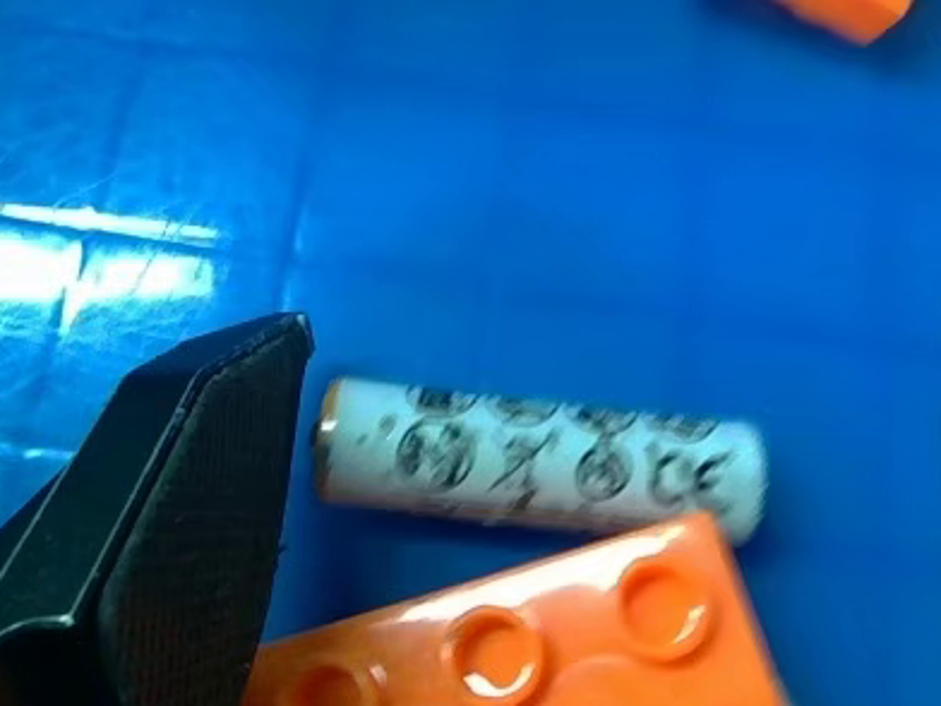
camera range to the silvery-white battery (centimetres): 9.8
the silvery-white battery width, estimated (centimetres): 1.3
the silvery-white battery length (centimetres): 4.7
